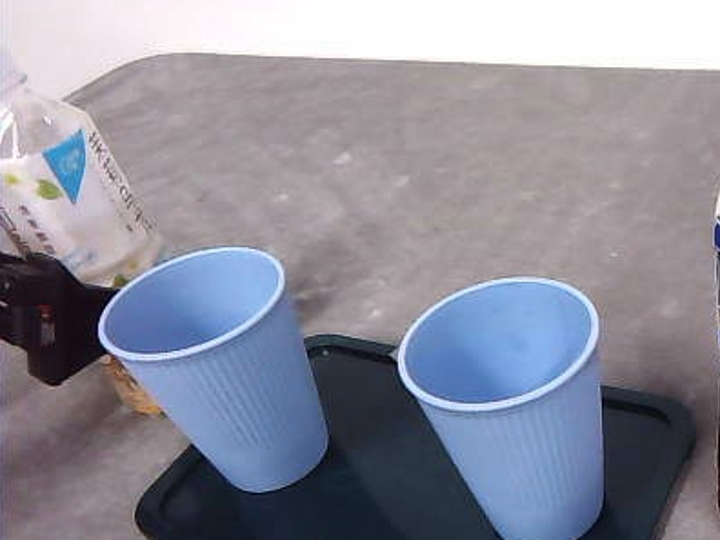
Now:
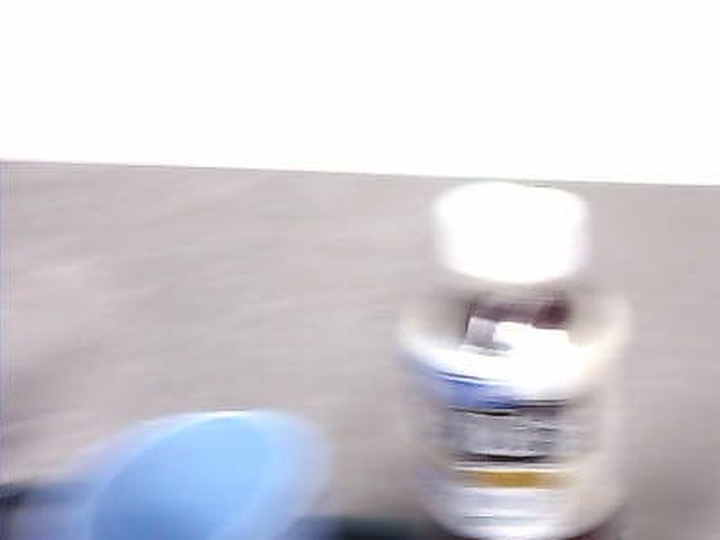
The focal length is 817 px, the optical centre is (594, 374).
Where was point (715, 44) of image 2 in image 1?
out of view
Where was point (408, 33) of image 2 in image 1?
out of view
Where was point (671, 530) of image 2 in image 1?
out of view
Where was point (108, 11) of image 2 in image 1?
out of view
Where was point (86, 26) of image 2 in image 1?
out of view
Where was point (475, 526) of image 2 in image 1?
out of view
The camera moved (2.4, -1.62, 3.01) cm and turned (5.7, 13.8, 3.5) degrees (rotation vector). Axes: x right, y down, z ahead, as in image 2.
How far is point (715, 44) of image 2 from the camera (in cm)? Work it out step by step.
Same point in image 1: out of view, so can't triangulate
Depth ~ 64.1 cm
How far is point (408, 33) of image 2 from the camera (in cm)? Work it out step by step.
Same point in image 1: out of view, so can't triangulate
Depth ~ 66.4 cm
